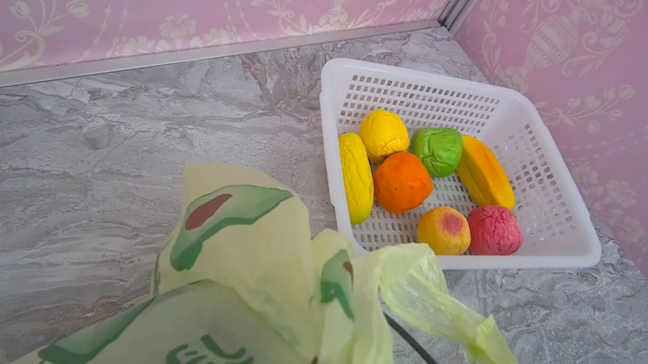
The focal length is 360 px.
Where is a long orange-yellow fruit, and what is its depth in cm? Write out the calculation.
Pixel: (486, 173)
Edges: (466, 186), (500, 165)
Size in the image = sqrt((500 - 466)^2 + (186 - 165)^2) = 40 px
Real size ≈ 5.7 cm
Depth = focal length * real size / size in the image = 360 * 5.7 / 40 = 51.3 cm
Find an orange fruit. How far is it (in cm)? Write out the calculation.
Pixel: (403, 183)
Edges: (376, 199), (424, 167)
Size in the image = sqrt((424 - 376)^2 + (199 - 167)^2) = 58 px
Real size ≈ 7.1 cm
Depth = focal length * real size / size in the image = 360 * 7.1 / 58 = 44.1 cm
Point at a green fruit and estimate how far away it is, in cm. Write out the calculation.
Pixel: (438, 150)
Edges: (435, 128), (435, 177)
Size in the image = 177 - 128 = 49 px
Real size ≈ 6.6 cm
Depth = focal length * real size / size in the image = 360 * 6.6 / 49 = 48.5 cm
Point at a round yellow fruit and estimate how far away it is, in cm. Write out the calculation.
Pixel: (382, 134)
Edges: (373, 112), (392, 153)
Size in the image = sqrt((392 - 373)^2 + (153 - 112)^2) = 45 px
Real size ≈ 5.9 cm
Depth = focal length * real size / size in the image = 360 * 5.9 / 45 = 47.2 cm
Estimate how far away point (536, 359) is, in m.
0.466
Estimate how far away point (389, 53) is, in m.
0.697
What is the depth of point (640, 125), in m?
0.614
